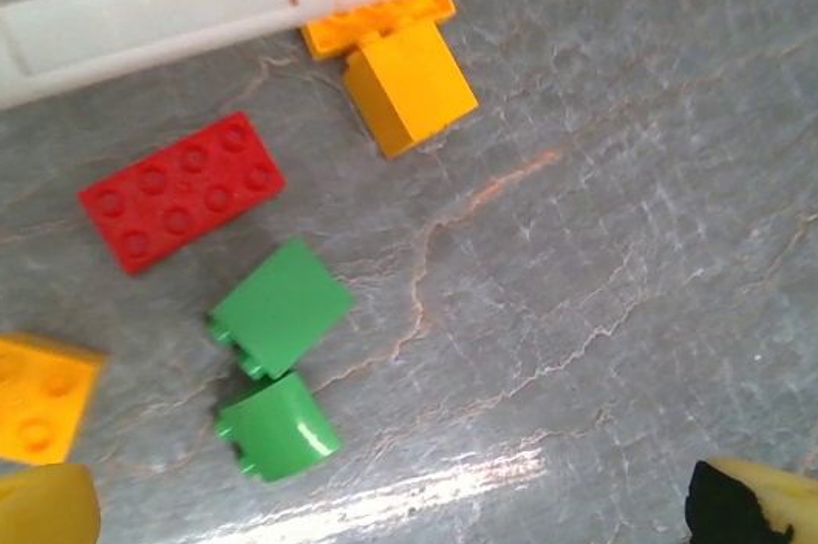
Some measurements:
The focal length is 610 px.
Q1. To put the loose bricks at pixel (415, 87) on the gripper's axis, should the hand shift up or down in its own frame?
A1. It's up.

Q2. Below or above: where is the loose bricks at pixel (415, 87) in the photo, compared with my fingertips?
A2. The loose bricks at pixel (415, 87) appears above the fingertips in the photo.

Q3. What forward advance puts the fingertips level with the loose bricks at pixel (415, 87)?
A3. 16.3 cm more.

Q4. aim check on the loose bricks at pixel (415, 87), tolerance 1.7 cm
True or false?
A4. False.

